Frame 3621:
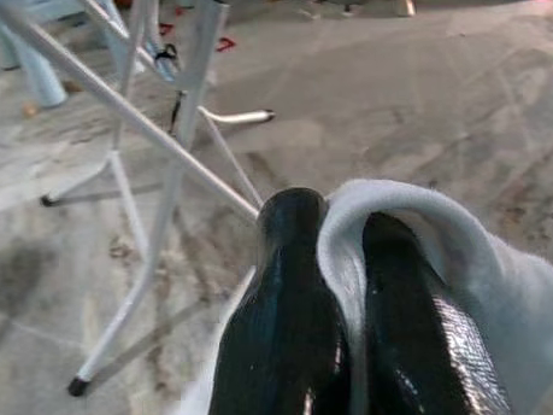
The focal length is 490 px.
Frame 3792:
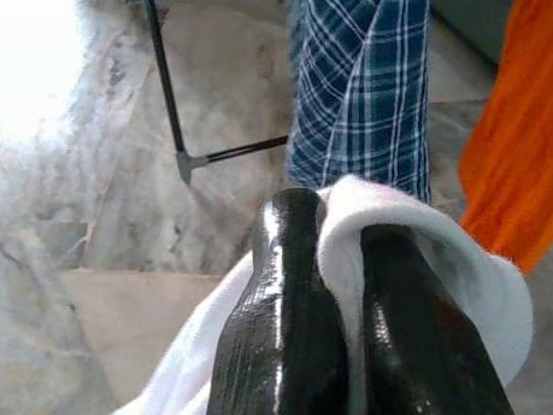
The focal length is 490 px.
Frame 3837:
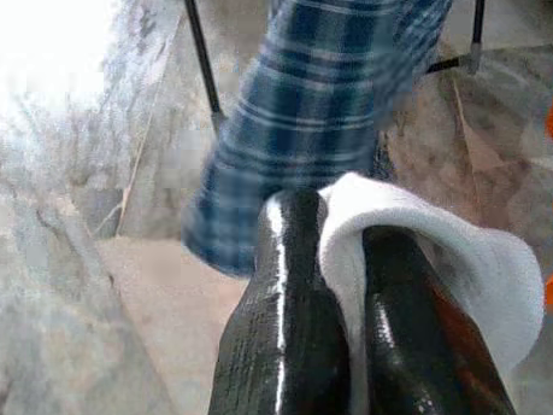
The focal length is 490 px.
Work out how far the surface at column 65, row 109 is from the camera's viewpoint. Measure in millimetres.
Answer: 935 mm
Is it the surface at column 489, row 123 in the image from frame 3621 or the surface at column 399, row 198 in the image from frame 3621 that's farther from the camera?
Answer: The surface at column 489, row 123 in the image from frame 3621
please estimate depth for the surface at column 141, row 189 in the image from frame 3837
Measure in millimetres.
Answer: 847 mm
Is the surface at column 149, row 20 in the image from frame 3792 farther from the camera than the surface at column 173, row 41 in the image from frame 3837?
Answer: No
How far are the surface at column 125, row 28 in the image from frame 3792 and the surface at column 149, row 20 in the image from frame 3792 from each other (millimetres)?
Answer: 512 mm
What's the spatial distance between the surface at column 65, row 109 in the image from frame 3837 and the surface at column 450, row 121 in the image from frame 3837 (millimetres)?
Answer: 732 mm
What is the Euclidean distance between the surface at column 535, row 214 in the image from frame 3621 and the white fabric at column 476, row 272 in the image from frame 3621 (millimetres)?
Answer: 1059 mm
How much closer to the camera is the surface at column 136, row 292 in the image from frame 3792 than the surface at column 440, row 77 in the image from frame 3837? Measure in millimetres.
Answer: 172 mm
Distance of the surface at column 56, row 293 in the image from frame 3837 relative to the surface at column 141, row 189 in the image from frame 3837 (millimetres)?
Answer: 212 mm
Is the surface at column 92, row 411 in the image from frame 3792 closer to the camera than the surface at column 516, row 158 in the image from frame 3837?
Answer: Yes
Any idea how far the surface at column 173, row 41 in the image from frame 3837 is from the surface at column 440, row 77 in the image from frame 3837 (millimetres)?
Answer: 564 mm
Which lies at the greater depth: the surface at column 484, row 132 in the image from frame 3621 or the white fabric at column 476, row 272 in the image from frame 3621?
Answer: The surface at column 484, row 132 in the image from frame 3621
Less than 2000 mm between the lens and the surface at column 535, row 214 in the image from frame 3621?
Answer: Yes
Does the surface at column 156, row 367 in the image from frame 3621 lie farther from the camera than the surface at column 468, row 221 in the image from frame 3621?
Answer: Yes
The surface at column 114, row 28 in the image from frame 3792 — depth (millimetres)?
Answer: 1248 mm
